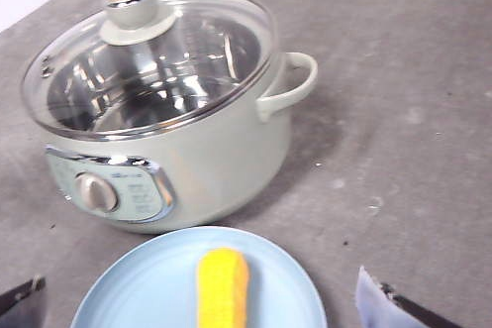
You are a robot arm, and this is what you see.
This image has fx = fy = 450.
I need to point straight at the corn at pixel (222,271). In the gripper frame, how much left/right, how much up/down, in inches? Right: 0.5 in / down: 4.2 in
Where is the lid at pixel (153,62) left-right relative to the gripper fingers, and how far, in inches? Left: 2.3 in
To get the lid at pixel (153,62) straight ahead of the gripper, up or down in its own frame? Up
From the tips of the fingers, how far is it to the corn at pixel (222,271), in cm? Around 22.2 cm
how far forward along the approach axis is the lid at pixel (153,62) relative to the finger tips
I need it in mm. Around 401 mm
